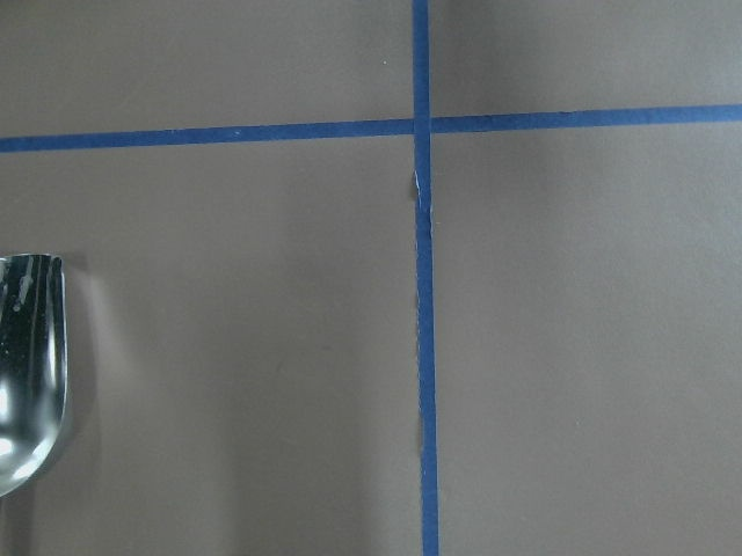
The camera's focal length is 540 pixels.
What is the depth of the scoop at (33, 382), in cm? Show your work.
Actual size ≈ 14.0 cm
Edges: (33, 255), (33, 475)
Apparent size = 475 - 255 = 220 px
Distance = focal length * actual size / apparent size = 540 * 14.0 / 220 = 34.4 cm
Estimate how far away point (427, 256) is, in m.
0.334
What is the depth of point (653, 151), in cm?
32.6
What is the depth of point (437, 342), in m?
0.332
